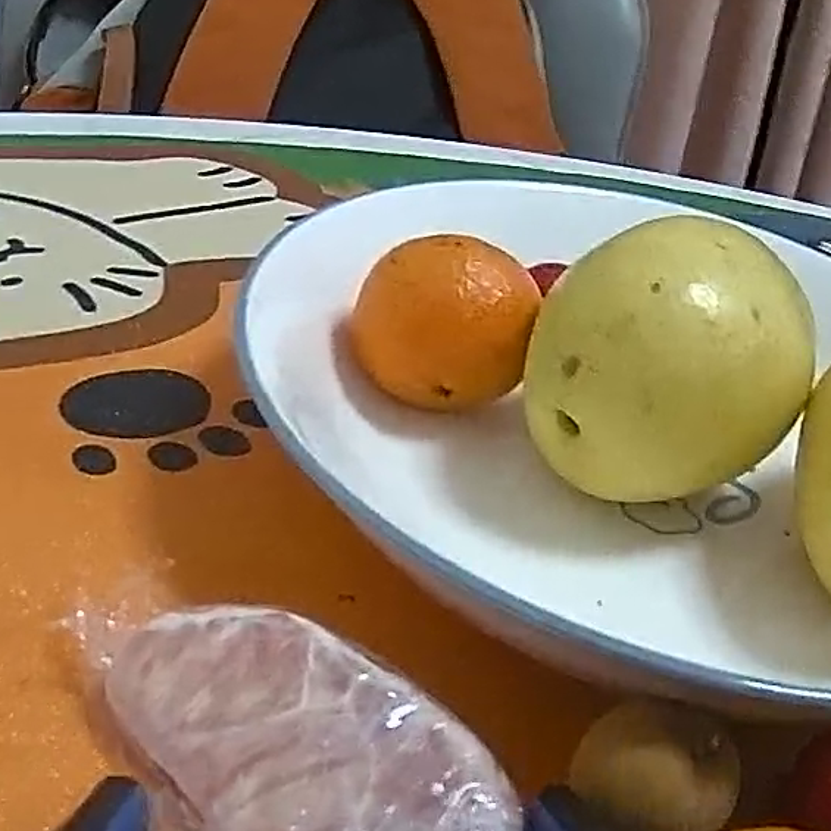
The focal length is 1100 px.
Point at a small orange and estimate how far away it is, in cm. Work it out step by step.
Location: (440, 328)
Edge pixels: (419, 408), (464, 236)
Apparent size = √((464 - 419)² + (408 - 236)²) = 178 px
Actual size ≈ 4.2 cm
Depth = focal length · actual size / apparent size = 1100 · 4.2 / 178 = 26.0 cm
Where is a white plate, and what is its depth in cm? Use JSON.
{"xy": [702, 600], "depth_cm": 22.0}
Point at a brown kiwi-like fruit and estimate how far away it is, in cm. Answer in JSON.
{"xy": [661, 767], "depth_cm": 16.0}
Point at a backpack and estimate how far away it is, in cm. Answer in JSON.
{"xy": [350, 24], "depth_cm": 65.3}
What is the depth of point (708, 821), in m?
0.161
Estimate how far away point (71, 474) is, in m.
0.238
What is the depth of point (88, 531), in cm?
22.4
